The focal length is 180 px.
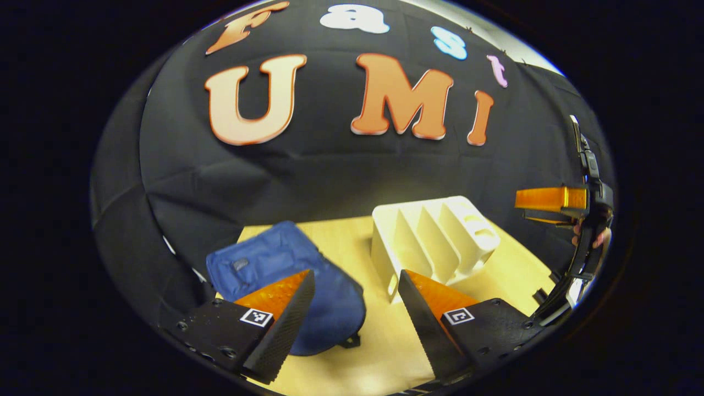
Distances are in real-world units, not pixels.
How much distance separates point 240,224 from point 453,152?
0.952 meters

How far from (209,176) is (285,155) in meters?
0.277

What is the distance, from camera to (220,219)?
55.2 centimetres

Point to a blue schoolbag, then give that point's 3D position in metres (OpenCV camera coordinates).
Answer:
(264, 264), at (-0.236, 0.197, 0.406)

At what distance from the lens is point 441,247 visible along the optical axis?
443 millimetres

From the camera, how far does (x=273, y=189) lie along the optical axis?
0.560m

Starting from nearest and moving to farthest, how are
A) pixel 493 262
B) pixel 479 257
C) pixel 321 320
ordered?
pixel 321 320 < pixel 479 257 < pixel 493 262

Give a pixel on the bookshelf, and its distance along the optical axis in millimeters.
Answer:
(434, 234), 473 millimeters

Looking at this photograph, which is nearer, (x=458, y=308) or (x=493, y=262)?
(x=458, y=308)

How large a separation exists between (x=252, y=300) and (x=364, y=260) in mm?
497

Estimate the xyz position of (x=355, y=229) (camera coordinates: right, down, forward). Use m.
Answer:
(0.016, 0.133, 0.686)

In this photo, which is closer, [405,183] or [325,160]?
[325,160]

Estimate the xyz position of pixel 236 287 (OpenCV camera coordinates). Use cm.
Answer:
(-28.0, 24.1, 31.1)

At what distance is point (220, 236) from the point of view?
0.576 meters

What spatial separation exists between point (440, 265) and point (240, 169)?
2.301 feet

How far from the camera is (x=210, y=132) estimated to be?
0.351m

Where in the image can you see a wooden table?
[511,269]

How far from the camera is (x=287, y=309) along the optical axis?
7.9cm

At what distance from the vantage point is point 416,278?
11.7 centimetres

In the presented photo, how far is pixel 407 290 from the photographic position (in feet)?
0.366
